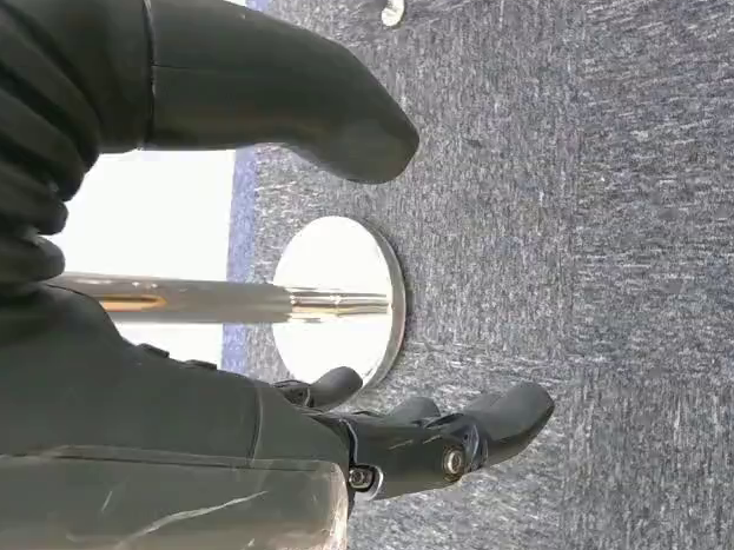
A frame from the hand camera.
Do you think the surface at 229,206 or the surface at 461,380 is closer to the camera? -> The surface at 461,380 is closest.
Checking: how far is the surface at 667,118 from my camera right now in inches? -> About 19.5 inches from the camera.
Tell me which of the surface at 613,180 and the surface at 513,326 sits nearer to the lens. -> Should be the surface at 613,180.
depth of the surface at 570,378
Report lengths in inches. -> Close to 22.2 inches.
